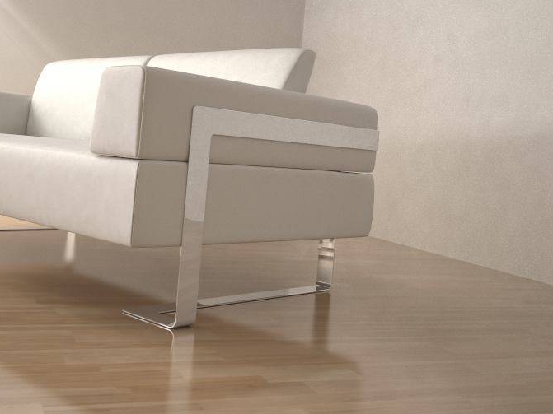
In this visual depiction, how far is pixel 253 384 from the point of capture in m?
1.32

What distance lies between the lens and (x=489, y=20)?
316 centimetres

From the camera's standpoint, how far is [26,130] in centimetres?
299

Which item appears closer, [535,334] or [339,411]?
[339,411]

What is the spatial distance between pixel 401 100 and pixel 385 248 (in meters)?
0.82

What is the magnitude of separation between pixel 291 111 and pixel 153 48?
2903 mm

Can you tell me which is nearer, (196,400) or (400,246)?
(196,400)

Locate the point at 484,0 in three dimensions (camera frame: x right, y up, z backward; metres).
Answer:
(0.94, 0.93, -3.20)

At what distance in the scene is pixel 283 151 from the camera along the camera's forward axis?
1.85m

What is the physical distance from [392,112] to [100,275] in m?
2.14

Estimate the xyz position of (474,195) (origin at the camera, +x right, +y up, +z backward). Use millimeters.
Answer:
(871, 56, -3246)

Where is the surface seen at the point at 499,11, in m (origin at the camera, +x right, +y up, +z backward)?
(0.97, 0.85, -3.11)

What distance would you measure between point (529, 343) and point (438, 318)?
0.26m

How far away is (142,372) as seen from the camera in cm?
133

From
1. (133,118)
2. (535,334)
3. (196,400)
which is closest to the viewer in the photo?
(196,400)

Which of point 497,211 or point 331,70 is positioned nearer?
point 497,211

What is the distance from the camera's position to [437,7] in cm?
352

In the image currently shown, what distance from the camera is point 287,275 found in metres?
2.51

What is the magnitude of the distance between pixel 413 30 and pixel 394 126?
0.52 m

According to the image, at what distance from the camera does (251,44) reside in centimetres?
480

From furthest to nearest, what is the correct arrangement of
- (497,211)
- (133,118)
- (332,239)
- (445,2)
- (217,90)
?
(445,2), (497,211), (332,239), (217,90), (133,118)

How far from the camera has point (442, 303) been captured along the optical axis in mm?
2258

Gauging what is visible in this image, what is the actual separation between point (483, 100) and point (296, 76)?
4.54ft
